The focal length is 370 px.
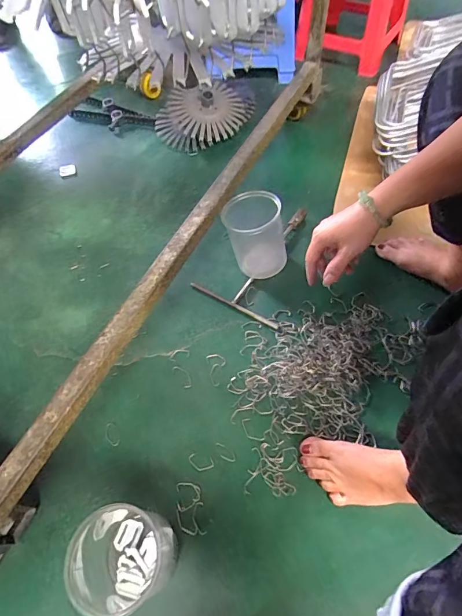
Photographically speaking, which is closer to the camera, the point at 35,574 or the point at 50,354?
the point at 35,574

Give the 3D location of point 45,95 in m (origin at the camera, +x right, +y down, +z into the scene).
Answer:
(-0.596, -0.681, 1.180)

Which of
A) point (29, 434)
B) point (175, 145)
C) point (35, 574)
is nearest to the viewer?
point (29, 434)

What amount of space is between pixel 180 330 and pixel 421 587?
521 mm

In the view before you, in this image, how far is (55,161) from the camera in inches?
38.34

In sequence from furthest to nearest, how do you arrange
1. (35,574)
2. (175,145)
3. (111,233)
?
1. (175,145)
2. (111,233)
3. (35,574)

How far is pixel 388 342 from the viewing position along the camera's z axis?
649 millimetres

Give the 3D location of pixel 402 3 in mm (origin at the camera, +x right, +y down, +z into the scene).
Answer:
(546, -968, 1168)

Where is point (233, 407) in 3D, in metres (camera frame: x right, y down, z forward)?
(0.004, 0.162, 0.598)

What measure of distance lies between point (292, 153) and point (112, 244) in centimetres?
54.6

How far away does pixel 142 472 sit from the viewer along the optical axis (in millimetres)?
552

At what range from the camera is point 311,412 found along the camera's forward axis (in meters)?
0.588

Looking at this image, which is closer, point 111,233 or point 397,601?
point 397,601

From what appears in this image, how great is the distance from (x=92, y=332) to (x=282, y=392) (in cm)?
37.3

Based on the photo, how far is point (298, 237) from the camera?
30.85 inches

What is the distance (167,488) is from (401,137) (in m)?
0.801

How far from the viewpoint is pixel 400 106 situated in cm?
90.6

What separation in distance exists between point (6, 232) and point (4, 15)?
635 millimetres

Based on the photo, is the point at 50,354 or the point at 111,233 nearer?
the point at 50,354

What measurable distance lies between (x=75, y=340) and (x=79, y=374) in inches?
9.35

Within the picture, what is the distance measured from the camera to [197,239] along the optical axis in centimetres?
59.8

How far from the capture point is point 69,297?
0.743 meters

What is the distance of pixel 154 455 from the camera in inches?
22.24
